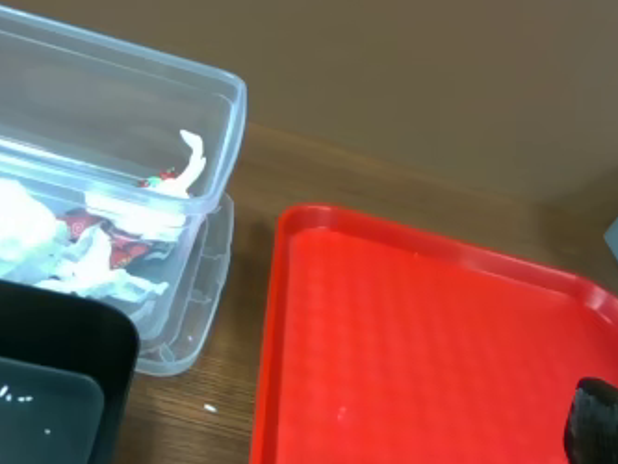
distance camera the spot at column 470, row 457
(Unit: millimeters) Approximately 336 mm.
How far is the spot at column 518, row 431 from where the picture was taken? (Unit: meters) Looks like 0.364 m.
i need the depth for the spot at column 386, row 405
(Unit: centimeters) The depth is 34.7 cm.
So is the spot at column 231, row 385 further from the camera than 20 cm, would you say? yes
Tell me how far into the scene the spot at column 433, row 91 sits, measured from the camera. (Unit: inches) Somewhere near 23.2 in.
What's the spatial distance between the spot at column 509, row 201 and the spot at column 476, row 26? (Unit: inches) About 7.5 in apart.
